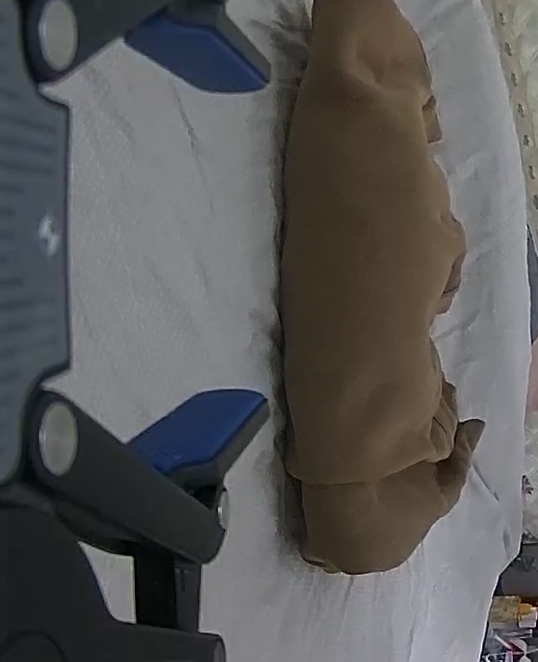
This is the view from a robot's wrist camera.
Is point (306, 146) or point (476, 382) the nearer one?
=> point (306, 146)
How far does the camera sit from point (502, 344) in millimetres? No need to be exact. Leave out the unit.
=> 1051
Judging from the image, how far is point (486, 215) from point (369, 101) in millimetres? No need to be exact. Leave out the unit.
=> 490
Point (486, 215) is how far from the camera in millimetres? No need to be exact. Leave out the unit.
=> 981
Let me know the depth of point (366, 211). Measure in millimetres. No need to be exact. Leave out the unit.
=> 555
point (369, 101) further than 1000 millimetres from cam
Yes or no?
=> No
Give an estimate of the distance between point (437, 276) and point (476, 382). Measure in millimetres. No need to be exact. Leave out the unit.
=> 537
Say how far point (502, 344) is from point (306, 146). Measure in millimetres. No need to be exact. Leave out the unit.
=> 607
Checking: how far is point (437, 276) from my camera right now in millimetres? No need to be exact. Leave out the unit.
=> 570
